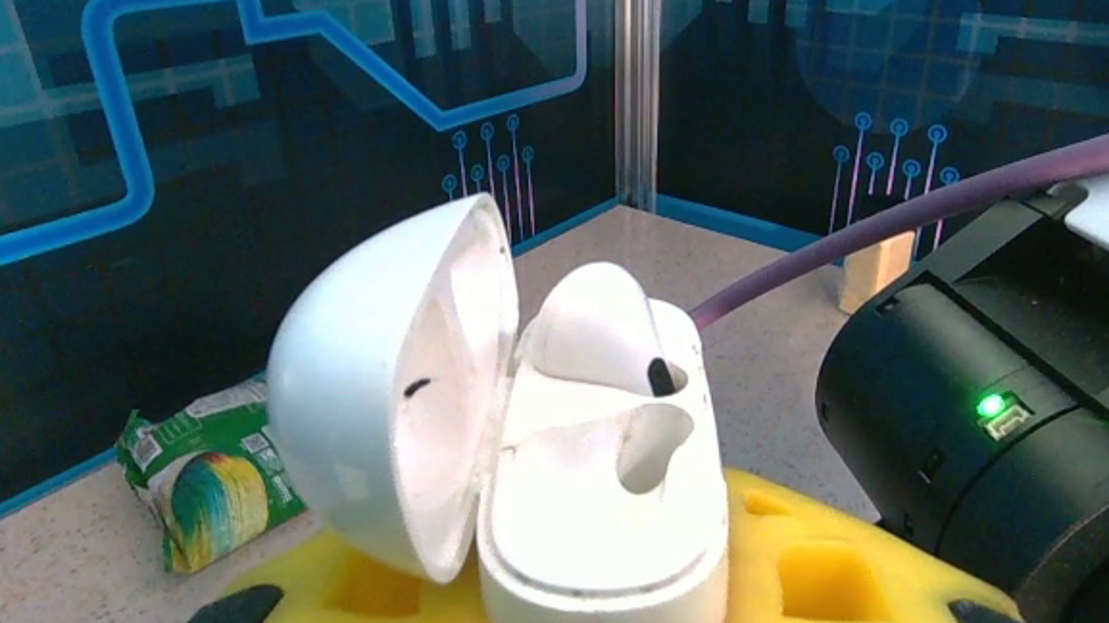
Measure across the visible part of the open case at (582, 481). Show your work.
Physical size ≈ 4.1 cm
Edge pixels: (325, 271), (725, 597)
Size in the image = √((725 − 325)² + (597 − 271)²) = 516 px
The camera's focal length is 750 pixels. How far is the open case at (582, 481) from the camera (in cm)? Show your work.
Depth = focal length × physical size ÷ size in the image = 750 × 4.1 ÷ 516 = 6.0 cm
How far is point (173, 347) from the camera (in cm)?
55.2
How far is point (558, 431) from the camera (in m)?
0.066
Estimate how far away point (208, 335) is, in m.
0.572
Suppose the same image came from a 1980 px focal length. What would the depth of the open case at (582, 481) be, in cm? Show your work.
Depth = focal length × physical size ÷ size in the image = 1980 × 4.1 ÷ 516 = 15.7 cm
